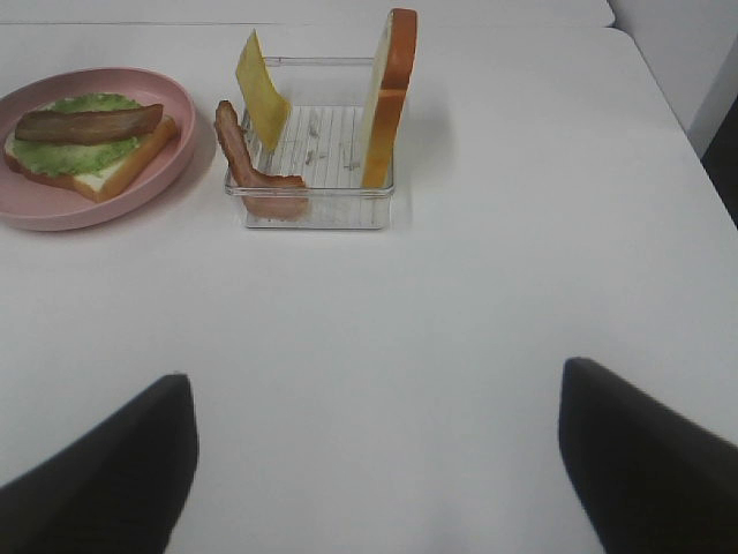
If a crop mistakenly cut the sandwich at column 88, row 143 out of the photo, which half was kept, right or left?
=> right
To get rid of the sandwich with a single half-width crop, which side should I cut away, right or left?
=> left
